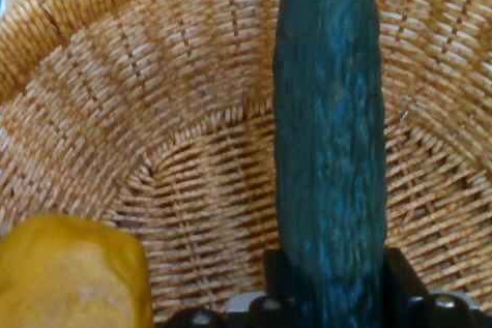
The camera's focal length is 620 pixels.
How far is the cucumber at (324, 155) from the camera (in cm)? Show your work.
Physical size ~ 2.9 cm
Edge pixels: (274, 157), (384, 153)
Size in pixels = sqrt((384 - 274)**2 + (157 - 153)**2) = 110 px
Depth = focal length * physical size / size in pixels = 620 * 2.9 / 110 = 16.3 cm
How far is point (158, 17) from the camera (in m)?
0.25
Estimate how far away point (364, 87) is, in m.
0.16
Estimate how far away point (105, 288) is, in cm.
19.9
